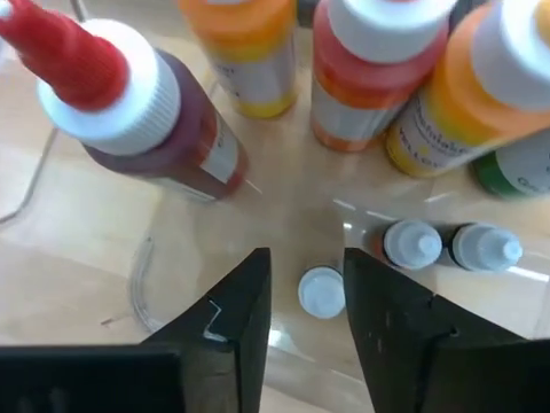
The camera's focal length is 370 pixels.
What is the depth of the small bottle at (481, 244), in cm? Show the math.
True size ≈ 1.7 cm
Opposite edges: (477, 271), (485, 224)
Size in pixels = √((485 − 477)² + (271 − 224)²) = 48 px
Depth = focal length × true size / size in pixels = 370 × 1.7 / 48 = 13.1 cm
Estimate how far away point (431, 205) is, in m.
0.17
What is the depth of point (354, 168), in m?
0.17
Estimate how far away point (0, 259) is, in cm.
18.3
